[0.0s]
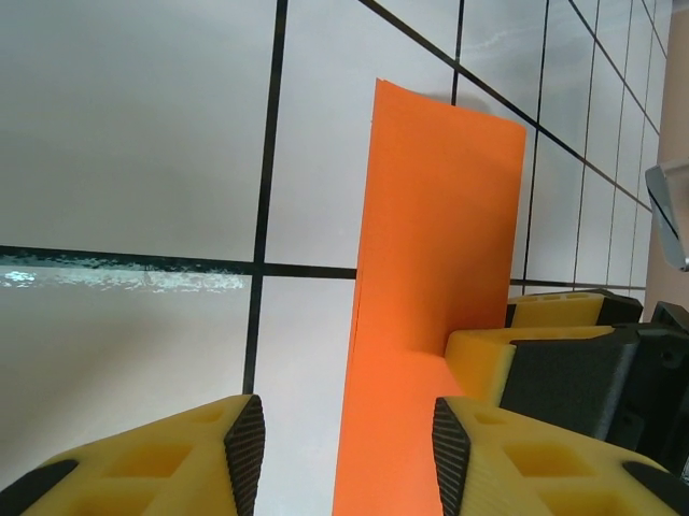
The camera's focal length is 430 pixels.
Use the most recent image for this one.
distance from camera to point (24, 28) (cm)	9
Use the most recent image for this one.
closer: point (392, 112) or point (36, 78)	point (36, 78)
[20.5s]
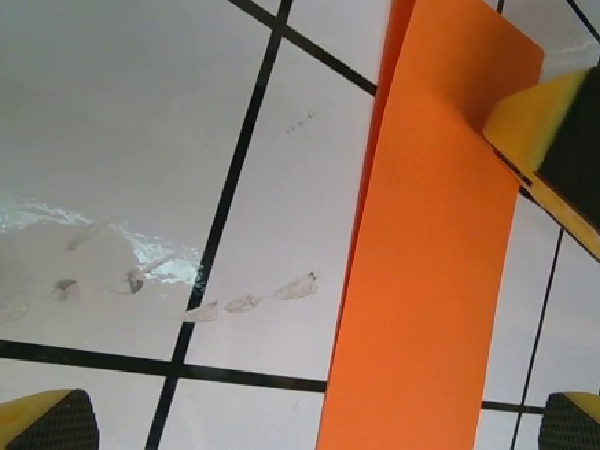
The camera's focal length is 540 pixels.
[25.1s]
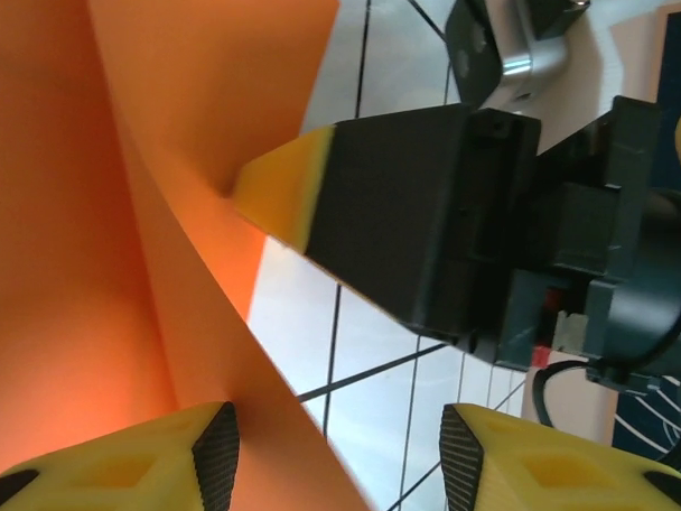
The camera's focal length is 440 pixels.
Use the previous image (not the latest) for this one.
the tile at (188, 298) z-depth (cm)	15
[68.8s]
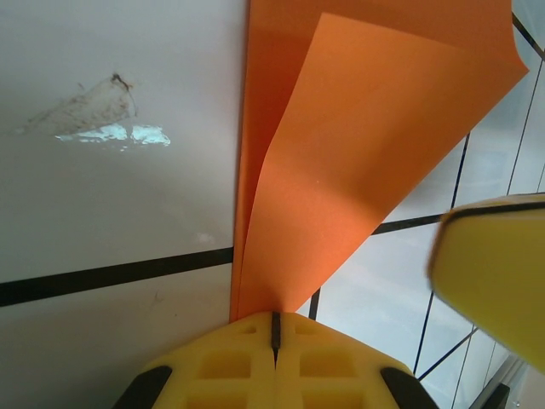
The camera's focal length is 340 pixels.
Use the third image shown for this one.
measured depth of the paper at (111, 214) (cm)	11
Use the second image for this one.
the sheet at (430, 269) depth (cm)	21
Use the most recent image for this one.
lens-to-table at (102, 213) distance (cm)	6
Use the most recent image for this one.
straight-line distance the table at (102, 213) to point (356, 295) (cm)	10
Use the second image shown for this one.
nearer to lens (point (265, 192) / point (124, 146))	point (124, 146)
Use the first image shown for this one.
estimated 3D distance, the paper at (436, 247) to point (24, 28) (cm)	15
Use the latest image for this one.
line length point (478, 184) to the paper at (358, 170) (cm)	14
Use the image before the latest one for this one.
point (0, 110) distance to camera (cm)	9
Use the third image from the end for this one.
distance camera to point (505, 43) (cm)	23
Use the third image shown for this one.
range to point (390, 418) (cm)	27
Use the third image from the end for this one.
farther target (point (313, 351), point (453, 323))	point (453, 323)
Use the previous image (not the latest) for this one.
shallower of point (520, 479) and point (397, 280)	point (520, 479)
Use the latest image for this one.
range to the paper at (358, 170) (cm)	9
